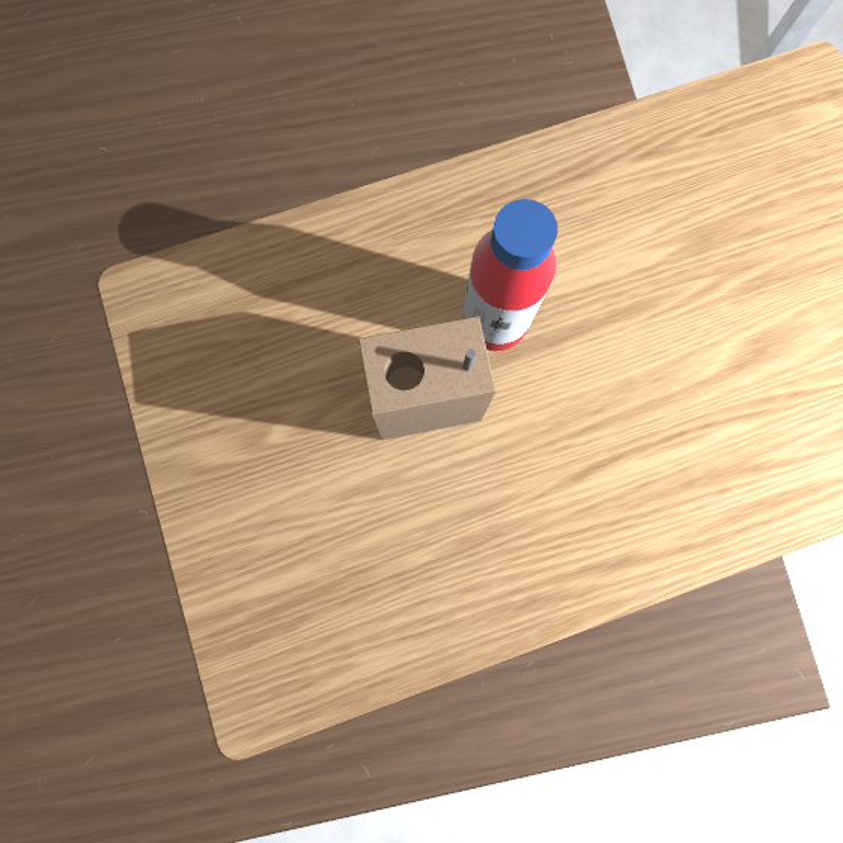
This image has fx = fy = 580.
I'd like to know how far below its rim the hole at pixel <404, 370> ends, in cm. 2.7
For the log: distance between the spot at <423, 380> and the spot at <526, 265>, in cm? 7.5
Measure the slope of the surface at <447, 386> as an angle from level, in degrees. 0
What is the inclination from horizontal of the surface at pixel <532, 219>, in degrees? 0
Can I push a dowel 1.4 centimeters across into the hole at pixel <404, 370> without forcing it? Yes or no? Yes
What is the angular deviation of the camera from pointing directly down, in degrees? 11
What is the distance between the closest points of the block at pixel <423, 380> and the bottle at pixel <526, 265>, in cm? 1.2
